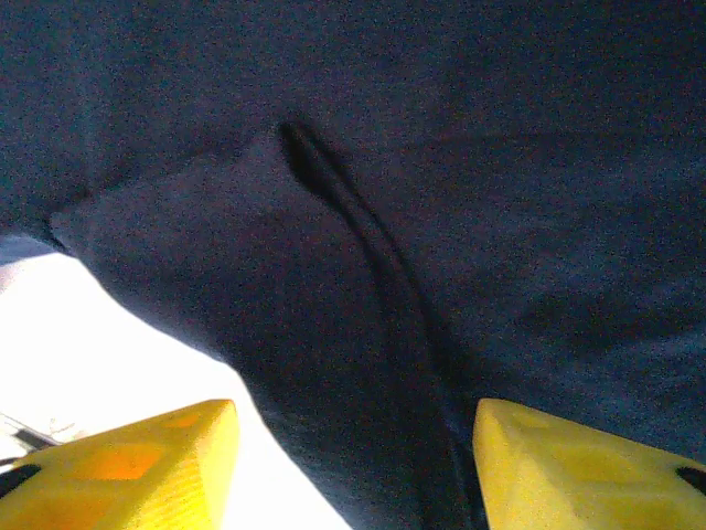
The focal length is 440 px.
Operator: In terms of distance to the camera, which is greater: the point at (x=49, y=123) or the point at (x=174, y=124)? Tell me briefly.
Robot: I think the point at (x=49, y=123).
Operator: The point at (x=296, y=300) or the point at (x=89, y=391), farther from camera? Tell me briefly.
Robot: The point at (x=89, y=391), it's more distant.
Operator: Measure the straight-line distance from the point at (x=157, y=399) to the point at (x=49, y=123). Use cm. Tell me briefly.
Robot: My estimate is 15.7 cm.
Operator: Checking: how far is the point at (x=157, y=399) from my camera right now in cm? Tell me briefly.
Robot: Depth: 23.8 cm.
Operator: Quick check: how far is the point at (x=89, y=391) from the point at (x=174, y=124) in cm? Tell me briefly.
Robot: approx 25.5 cm
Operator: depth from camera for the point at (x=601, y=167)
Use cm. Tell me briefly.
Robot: About 7.3 cm.
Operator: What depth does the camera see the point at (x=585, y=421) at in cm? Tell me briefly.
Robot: It's about 10.4 cm away.
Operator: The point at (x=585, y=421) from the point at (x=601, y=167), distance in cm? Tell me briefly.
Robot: About 6.4 cm.
